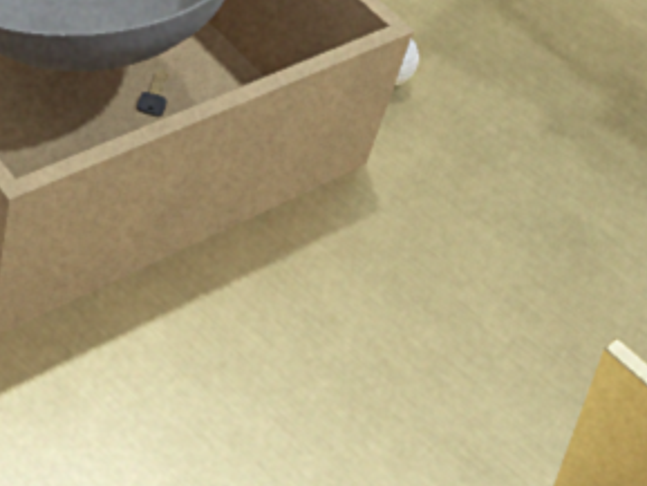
The point at (104,247) and the point at (229,68): which one is nearer to the camera?
Answer:
The point at (104,247).
Tell me how far into the scene the point at (471,126) sits, measured from the camera. Report lengths in inches.
Answer:
44.2 inches.
Is the point at (265,251) farther from the camera than the point at (34,193)?
Answer:
Yes.
Report the depth value at the point at (424,30). Report lengths in inches.
Answer:
46.6 inches.
Tell me the distance between the camera and the point at (195,166). Report lengths in inches.
Answer:
36.3 inches.
Judging from the image, how far is the point at (424,30) from the point at (265,251), in inches?
Answer:
10.7 inches.
Quick check: how far is the point at (229,68) from the point at (104,247), in inches?
Answer:
9.1 inches.
Using depth, how far is the point at (34,193) from the point at (195,166), in inches?
Answer:
4.9 inches.
